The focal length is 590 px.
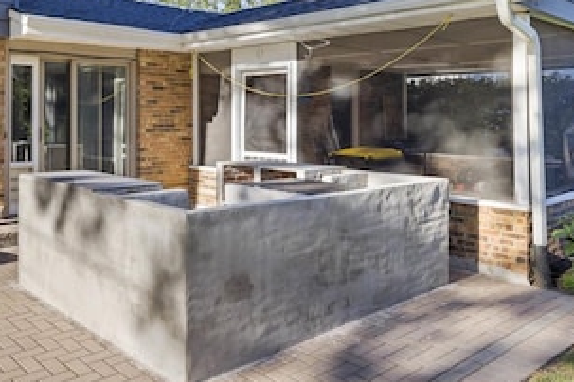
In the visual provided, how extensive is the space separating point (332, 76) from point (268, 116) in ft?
3.64

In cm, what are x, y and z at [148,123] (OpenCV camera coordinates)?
(-208, -101, 855)

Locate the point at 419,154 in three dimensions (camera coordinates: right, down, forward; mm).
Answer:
(1484, -461, 7186)

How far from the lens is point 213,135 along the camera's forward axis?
9013 mm

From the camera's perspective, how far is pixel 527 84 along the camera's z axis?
6.03 metres

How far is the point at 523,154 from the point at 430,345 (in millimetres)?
2519

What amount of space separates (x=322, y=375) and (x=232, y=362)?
564mm

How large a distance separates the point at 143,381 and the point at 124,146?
5462 millimetres

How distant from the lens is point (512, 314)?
533cm

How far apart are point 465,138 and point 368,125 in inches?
51.5

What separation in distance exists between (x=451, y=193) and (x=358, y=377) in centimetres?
332

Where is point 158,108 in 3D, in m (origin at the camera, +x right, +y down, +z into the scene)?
(-1.97, -1.25, 8.67)

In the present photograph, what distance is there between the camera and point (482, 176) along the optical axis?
21.6 feet

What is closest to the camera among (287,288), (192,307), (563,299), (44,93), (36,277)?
(192,307)

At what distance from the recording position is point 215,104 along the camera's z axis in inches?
351

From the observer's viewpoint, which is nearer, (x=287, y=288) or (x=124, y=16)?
(x=287, y=288)

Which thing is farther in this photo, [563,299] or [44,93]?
[44,93]

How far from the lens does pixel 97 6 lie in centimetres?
902

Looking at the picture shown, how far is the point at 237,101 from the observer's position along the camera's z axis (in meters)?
8.60

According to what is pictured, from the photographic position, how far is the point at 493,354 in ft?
14.6

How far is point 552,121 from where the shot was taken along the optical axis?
22.3 feet

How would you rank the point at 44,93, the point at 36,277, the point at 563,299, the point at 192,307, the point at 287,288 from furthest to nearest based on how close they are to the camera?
the point at 44,93 > the point at 563,299 > the point at 36,277 > the point at 287,288 > the point at 192,307

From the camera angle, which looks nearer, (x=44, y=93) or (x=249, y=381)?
(x=249, y=381)
